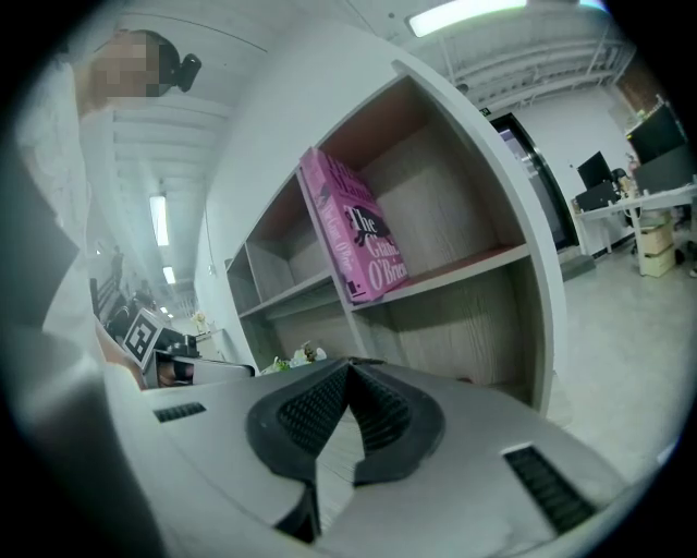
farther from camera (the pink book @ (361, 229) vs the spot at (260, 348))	the spot at (260, 348)
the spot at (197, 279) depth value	2313 millimeters
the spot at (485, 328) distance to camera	256 millimeters
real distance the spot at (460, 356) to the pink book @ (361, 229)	327 millimeters
